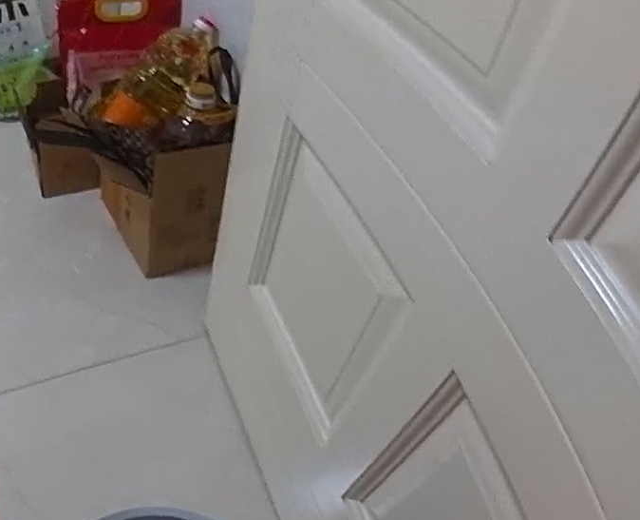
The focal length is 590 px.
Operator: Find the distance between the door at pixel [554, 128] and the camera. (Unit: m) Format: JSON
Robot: {"value_m": 0.327}
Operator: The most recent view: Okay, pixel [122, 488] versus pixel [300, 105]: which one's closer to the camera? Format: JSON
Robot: {"value": "pixel [300, 105]"}
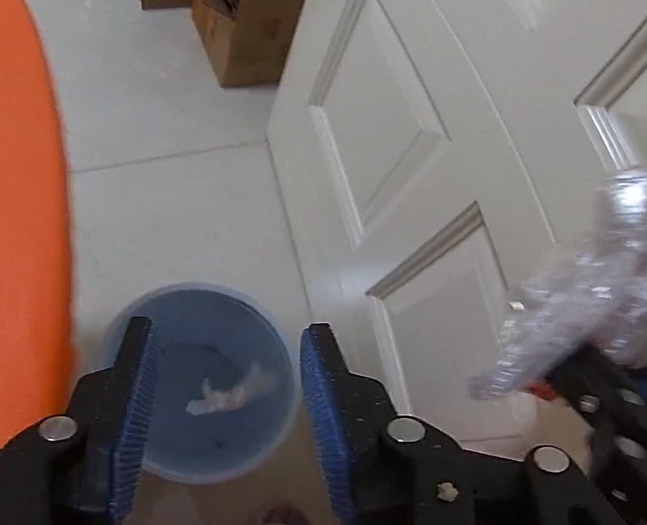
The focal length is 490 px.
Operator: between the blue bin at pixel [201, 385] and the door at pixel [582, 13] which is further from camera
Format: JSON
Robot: {"value": "blue bin"}
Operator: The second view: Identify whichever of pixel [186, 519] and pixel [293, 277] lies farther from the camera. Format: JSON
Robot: {"value": "pixel [293, 277]"}
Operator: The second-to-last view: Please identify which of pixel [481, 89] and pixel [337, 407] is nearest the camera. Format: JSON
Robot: {"value": "pixel [481, 89]"}
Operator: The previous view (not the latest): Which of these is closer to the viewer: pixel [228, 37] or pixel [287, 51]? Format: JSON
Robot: {"value": "pixel [287, 51]"}
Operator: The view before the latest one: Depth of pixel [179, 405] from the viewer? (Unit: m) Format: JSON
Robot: {"value_m": 0.996}
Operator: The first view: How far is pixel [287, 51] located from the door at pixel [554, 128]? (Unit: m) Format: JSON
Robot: {"value_m": 0.347}
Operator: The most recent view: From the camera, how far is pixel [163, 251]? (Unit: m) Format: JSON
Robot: {"value_m": 0.879}
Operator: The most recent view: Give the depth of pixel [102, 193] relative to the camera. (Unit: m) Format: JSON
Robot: {"value_m": 0.889}
